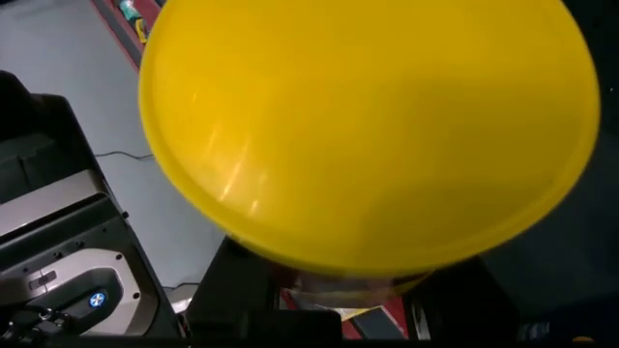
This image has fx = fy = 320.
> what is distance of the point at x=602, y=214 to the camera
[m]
0.28
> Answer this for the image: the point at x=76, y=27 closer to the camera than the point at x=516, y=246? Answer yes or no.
No
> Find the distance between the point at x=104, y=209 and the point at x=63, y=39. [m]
1.94
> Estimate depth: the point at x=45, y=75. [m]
1.67
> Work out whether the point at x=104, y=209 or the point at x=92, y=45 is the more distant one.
point at x=92, y=45
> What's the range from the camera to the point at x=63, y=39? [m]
1.81
